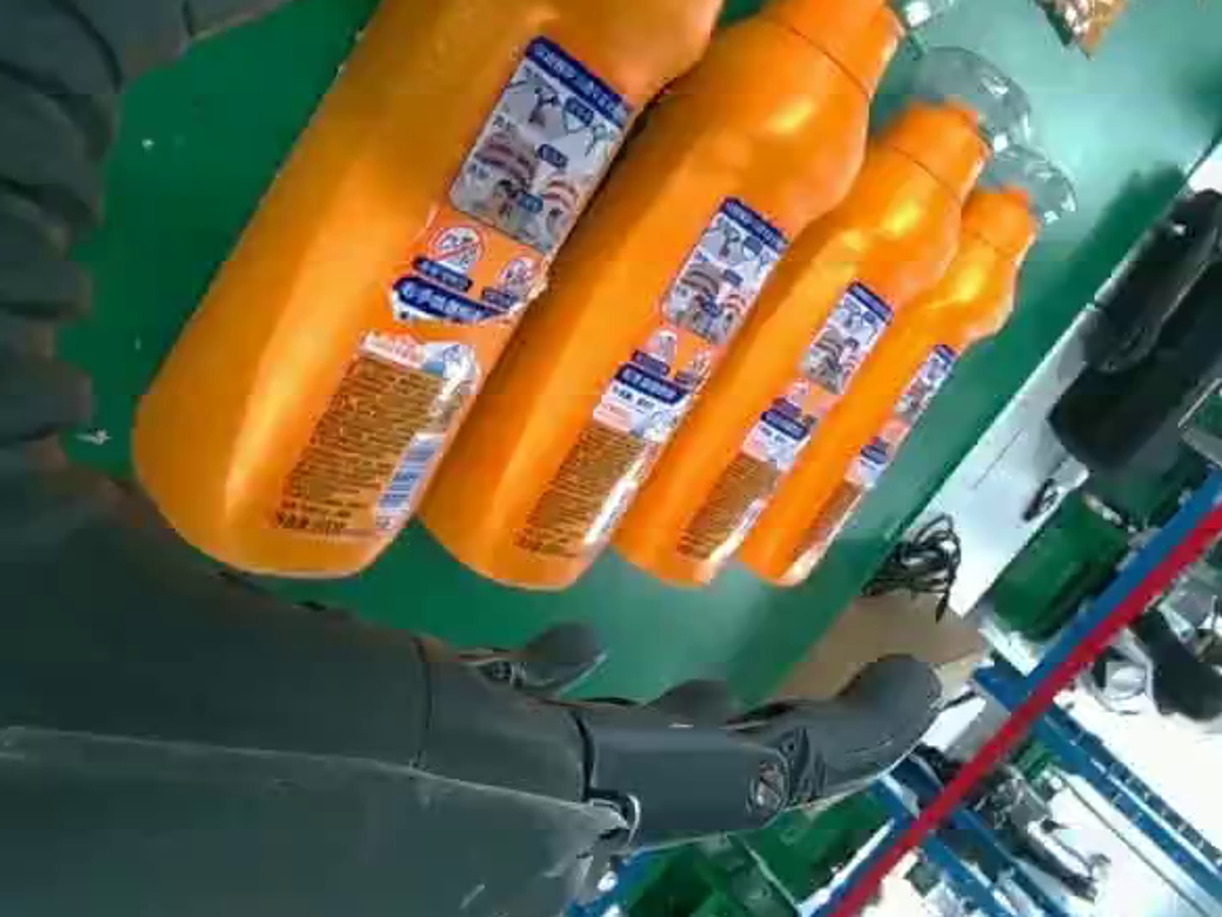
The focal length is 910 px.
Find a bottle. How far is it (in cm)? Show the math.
Position in the image: (874, 253)
Edge pixels: (649, 573), (1000, 71)
Size in the image = sqrt((1000 - 649)^2 + (573 - 71)^2) = 613 px
Actual size ≈ 28.9 cm
Distance = focal length * actual size / size in the image = 910 * 28.9 / 613 = 42.9 cm
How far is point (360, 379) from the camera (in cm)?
25.5
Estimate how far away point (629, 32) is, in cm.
25.0
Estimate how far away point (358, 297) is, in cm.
24.4
